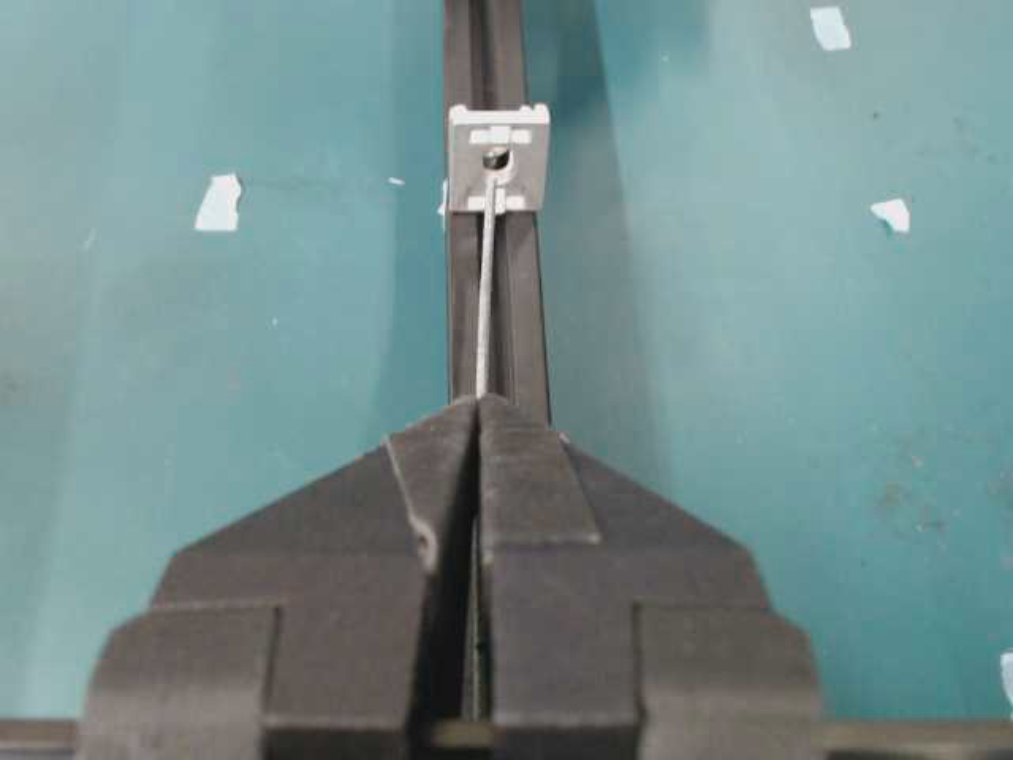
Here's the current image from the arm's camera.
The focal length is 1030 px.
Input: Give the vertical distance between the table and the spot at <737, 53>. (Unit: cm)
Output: Its height is 0.0 centimeters.
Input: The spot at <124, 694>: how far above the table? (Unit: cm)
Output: Its height is 14.9 centimeters.
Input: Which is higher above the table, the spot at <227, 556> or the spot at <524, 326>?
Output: The spot at <227, 556> is higher.
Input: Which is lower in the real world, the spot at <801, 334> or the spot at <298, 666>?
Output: The spot at <801, 334> is lower.
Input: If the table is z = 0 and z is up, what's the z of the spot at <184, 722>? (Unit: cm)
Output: Its height is 15.0 centimeters.
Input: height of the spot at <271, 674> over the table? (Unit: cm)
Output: It's 14.9 centimeters up.
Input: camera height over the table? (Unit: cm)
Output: The camera is at 21.1 centimeters.
